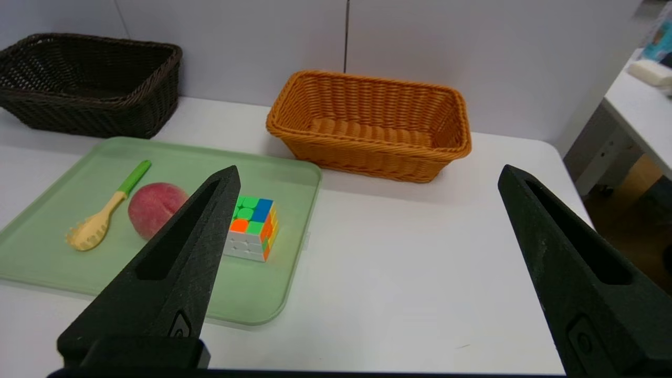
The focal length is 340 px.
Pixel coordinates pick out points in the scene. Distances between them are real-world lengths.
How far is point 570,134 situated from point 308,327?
575 millimetres

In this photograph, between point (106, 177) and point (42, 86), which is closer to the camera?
point (106, 177)

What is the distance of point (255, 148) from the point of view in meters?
0.59

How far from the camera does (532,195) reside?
99 mm

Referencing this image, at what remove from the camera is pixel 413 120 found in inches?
24.10

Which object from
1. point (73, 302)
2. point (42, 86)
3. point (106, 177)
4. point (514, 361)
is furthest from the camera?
point (42, 86)

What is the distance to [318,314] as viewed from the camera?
0.38 metres

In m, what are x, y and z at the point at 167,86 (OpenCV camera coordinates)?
(-0.295, -0.182, 0.584)

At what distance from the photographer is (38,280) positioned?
1.294ft

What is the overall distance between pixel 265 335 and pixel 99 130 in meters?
0.46

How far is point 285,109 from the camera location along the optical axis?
1.758 feet

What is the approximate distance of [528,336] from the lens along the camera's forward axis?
0.37 meters

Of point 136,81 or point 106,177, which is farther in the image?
point 136,81

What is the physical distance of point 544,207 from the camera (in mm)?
97

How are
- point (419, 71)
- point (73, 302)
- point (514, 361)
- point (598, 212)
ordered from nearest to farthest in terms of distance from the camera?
point (514, 361) < point (73, 302) < point (419, 71) < point (598, 212)

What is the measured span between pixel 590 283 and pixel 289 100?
0.53 m

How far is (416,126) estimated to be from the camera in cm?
61.6

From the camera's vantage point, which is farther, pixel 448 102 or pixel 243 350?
pixel 448 102

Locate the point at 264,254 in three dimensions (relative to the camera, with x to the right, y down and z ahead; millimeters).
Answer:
(-90, 76, 413)

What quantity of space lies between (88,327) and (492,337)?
395mm

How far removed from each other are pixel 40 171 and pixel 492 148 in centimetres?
74.5

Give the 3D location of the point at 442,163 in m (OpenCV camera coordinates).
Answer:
(0.142, -0.039, 0.469)

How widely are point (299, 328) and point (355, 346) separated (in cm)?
6.3
